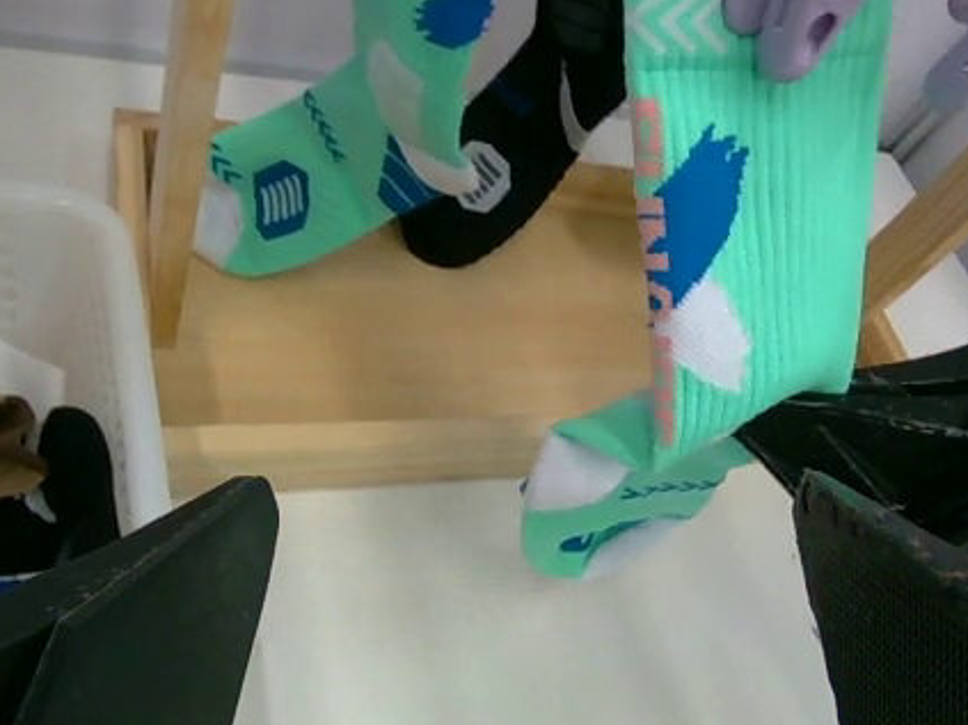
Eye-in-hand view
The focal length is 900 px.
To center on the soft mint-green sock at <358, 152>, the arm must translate left.
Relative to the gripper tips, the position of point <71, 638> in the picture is lower.
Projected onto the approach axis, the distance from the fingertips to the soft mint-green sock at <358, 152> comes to 36.8 cm.
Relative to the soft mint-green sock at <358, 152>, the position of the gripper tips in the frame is lower.
